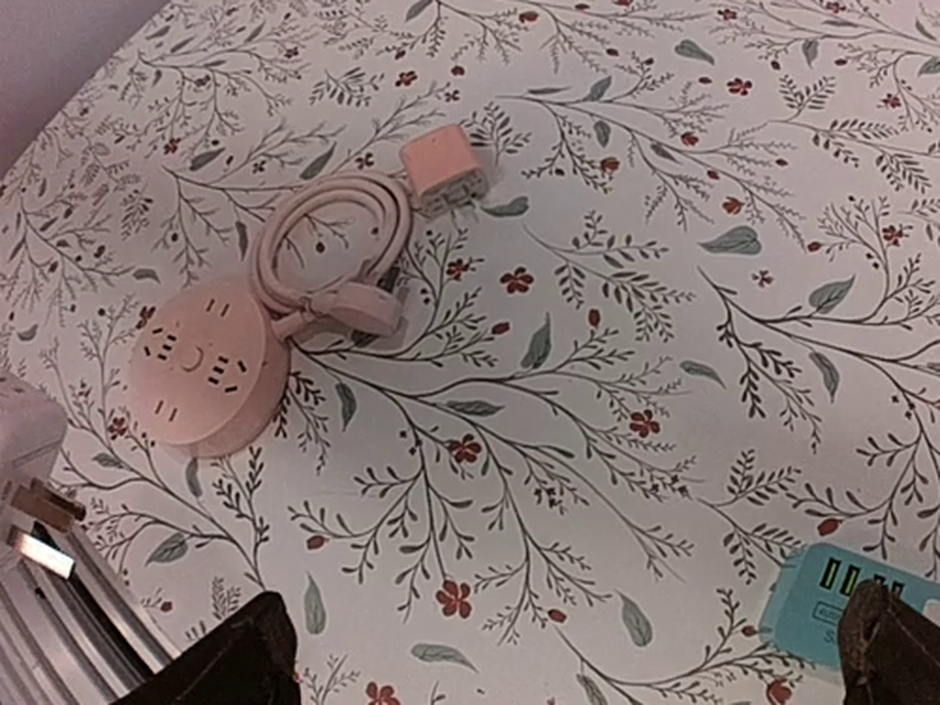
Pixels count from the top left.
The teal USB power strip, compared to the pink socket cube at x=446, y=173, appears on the right side in the image.
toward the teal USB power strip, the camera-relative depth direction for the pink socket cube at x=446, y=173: closer
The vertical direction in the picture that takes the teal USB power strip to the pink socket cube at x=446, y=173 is up.
